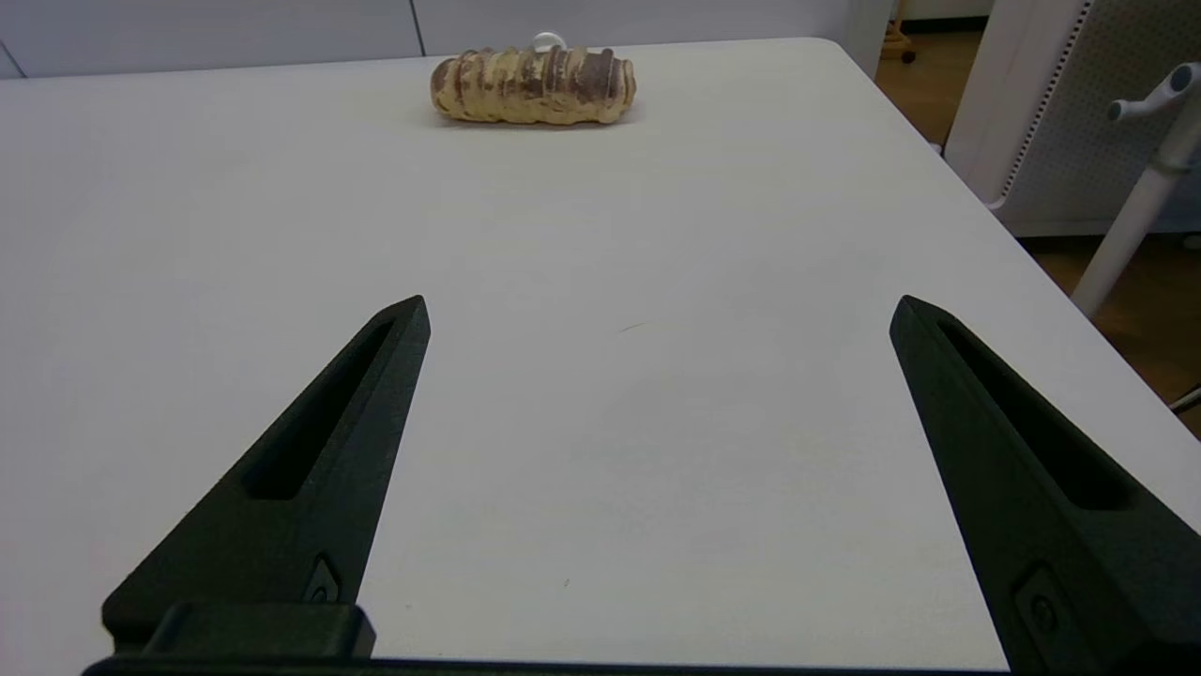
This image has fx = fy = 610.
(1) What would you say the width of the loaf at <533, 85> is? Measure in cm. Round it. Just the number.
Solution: 5
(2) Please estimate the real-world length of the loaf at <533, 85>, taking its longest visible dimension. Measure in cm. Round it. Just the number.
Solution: 16
